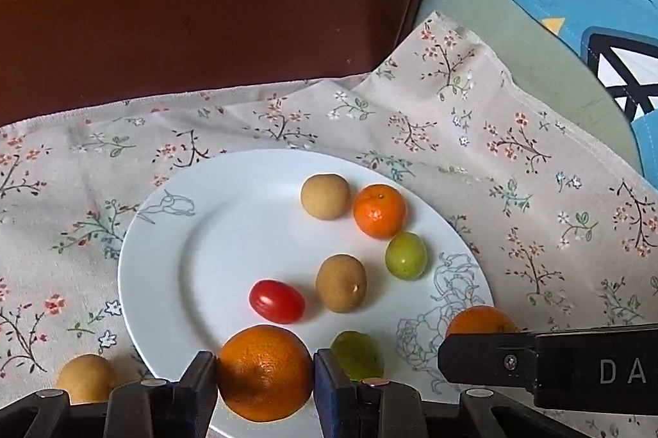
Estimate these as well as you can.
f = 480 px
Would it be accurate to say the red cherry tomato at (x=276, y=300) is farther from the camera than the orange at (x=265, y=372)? Yes
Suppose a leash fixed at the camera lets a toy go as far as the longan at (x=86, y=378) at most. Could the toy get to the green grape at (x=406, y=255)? No
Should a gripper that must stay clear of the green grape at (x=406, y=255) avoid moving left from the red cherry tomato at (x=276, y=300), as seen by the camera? No
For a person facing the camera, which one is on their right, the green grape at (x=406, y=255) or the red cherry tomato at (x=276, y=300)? The red cherry tomato
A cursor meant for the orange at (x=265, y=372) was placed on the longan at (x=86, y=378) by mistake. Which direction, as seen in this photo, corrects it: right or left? Right
